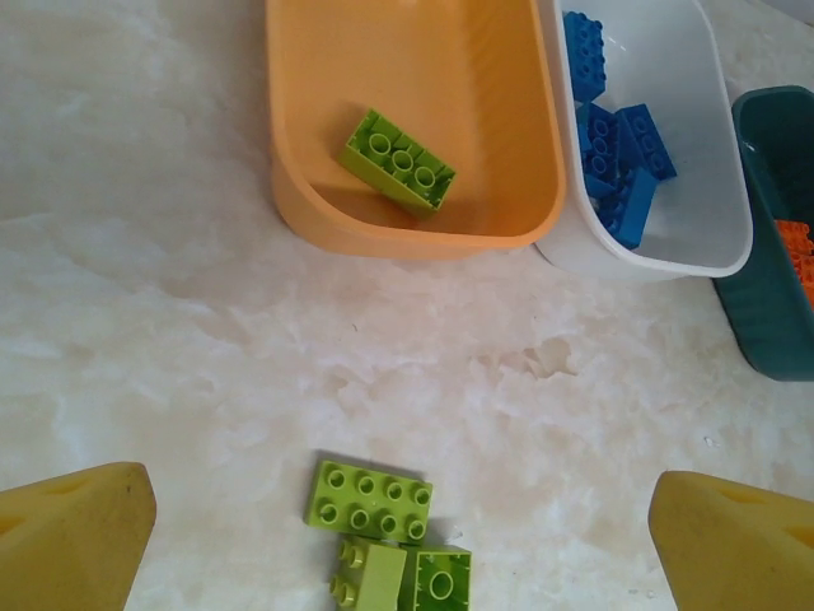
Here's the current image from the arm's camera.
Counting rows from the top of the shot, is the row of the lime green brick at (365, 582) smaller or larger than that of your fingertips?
larger

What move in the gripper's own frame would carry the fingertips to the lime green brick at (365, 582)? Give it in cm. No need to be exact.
left: 2 cm, down: 14 cm, forward: 8 cm

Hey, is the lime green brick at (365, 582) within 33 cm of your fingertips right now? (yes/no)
yes

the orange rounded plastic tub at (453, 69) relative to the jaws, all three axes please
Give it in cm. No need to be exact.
right: 4 cm, up: 7 cm, forward: 32 cm

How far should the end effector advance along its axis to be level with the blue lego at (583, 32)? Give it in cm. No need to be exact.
37 cm

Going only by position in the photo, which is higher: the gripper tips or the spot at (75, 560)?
the gripper tips

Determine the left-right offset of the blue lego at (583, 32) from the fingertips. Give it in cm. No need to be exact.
right: 14 cm

